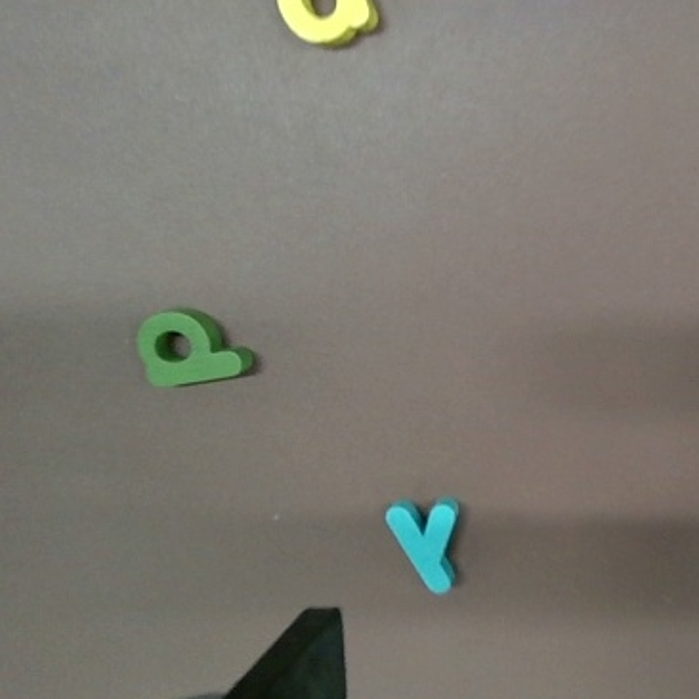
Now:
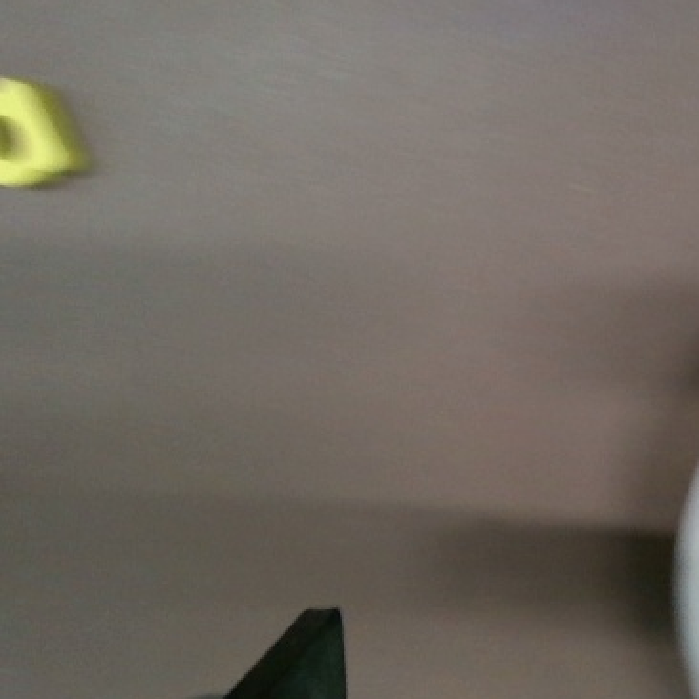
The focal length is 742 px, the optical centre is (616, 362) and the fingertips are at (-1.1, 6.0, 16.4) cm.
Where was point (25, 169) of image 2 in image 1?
[343, 27]
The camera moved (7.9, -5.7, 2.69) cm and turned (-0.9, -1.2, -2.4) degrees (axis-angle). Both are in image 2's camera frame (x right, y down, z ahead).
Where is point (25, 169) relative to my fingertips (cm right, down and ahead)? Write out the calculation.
In image 1: (343, 27)
Lens distortion: small
With the camera's turn undone = (343, 27) rotated by (0.9, 1.2, 2.4) degrees = (373, 5)
Parallax in x = 373 - 25 = 348 px
Pixels from centre = 373 - 616 = -243 px
Depth = (focal length × move right - pixels from centre × move ahead) / parallax = (742 × 7.9 - (-243) × 2.69) / 348 = (5861.8 - (-653.67)) / 348 = 6515.47 / 348 = 18.7 cm
Right of the camera ≈ -15.1 cm
Down from the camera ≈ -4.9 cm
Offset = (right, down, depth) - fingertips = (-15.1, -4.9, 18.7) - (-1.1, 6.0, 16.4) = (-14.0, -10.9, 2.3) cm
If I closed now, would that point be between the fingertips? no
